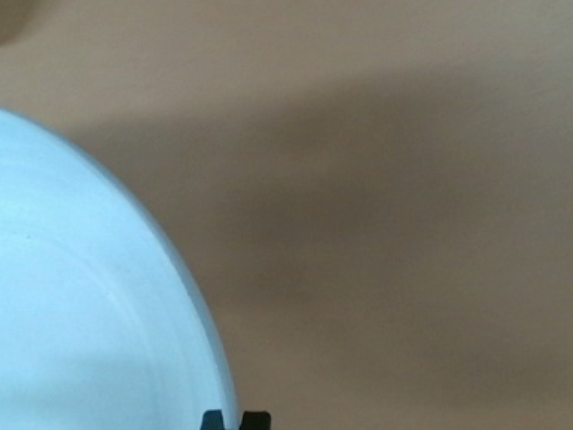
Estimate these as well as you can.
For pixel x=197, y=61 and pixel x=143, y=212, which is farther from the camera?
pixel x=197, y=61

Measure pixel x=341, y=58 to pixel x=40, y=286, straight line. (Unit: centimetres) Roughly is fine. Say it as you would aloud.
twenty-two centimetres

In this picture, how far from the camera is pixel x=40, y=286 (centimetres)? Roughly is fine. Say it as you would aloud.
eighteen centimetres

